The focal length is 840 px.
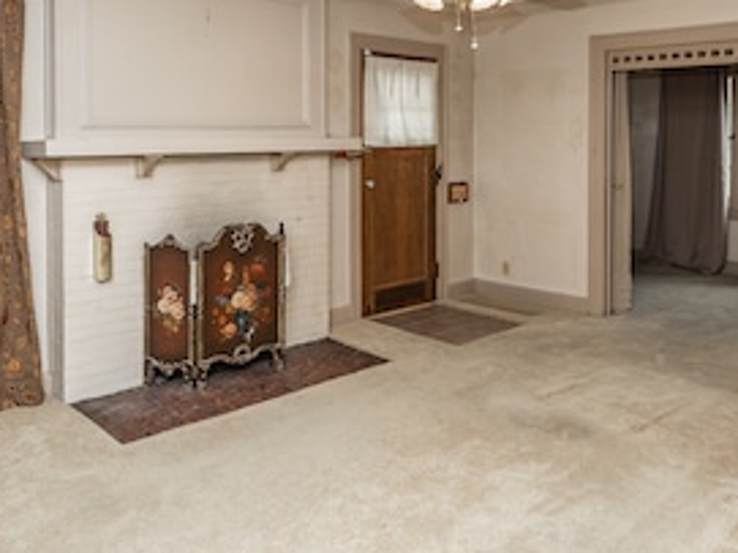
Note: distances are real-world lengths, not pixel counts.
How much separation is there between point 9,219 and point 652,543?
129 inches

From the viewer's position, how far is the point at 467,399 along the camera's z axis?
4.55 metres

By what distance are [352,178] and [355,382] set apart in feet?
6.37

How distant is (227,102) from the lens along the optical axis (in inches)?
202

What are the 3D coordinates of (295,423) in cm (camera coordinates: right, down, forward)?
(-37, 73, 415)

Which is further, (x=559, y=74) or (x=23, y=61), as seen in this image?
(x=559, y=74)

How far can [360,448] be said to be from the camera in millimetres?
3822

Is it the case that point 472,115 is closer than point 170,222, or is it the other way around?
point 170,222

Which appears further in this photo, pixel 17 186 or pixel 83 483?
pixel 17 186

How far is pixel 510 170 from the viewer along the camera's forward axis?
7.05 meters

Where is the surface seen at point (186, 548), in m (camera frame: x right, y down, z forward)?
(-0.63, 0.94, 2.85)

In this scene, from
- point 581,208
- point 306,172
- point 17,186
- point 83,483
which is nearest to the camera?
point 83,483

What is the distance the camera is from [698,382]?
16.2ft

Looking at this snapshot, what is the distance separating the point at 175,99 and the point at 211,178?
51 cm

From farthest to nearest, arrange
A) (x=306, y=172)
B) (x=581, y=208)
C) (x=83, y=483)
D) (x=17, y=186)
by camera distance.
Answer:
1. (x=581, y=208)
2. (x=306, y=172)
3. (x=17, y=186)
4. (x=83, y=483)

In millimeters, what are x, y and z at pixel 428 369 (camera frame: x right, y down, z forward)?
(347, 563, 5126)

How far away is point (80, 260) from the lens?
4418 millimetres

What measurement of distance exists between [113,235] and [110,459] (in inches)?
56.0

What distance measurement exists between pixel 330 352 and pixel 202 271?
112 cm

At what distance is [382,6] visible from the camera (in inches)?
252

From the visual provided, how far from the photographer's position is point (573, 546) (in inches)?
116

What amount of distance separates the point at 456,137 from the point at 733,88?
10.8ft

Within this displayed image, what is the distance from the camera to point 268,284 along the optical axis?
514cm
